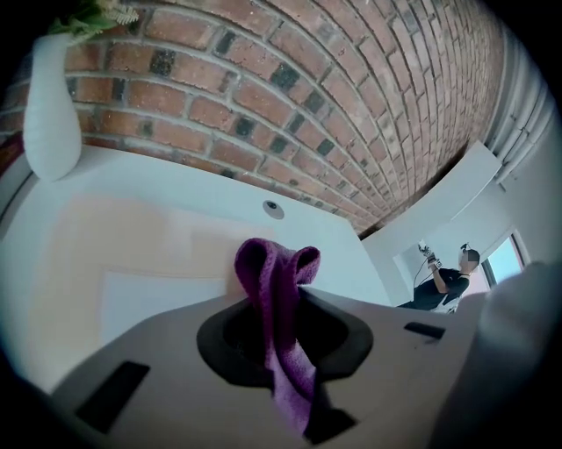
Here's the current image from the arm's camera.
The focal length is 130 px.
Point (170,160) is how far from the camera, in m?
0.220 metres
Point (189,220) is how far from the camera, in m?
0.183 metres
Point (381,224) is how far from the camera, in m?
1.057 metres
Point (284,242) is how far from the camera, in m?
0.281 metres
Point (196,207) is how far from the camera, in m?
0.202 metres
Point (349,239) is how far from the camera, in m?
0.514 metres
